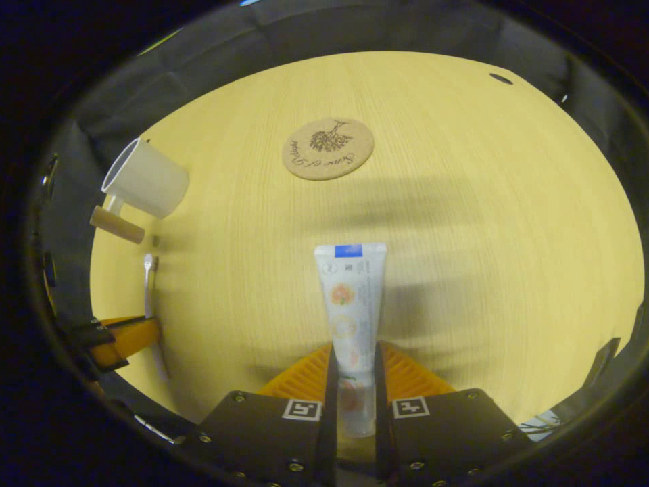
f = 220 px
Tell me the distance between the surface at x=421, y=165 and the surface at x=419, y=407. 0.202 m.
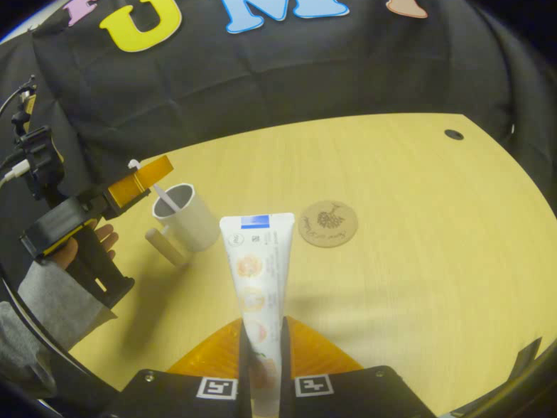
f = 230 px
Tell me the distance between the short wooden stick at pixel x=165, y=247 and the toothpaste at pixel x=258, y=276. 0.226 m.
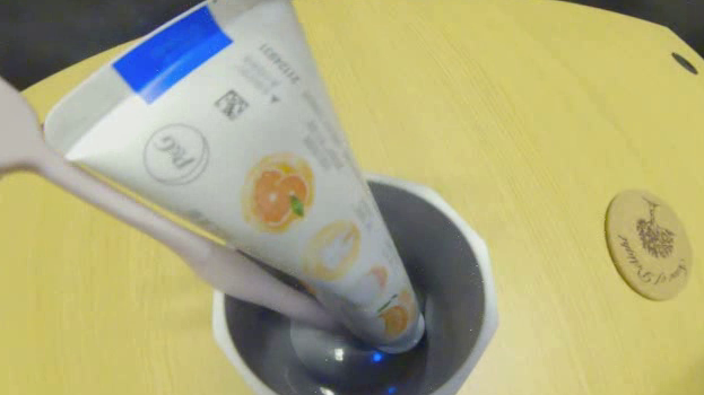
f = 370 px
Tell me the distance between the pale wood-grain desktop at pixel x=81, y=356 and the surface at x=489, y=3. 0.610 m.
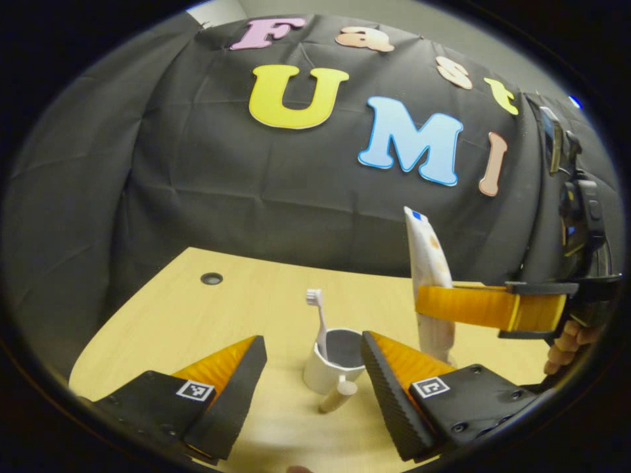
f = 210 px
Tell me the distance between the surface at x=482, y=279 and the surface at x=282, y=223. 0.991 m.
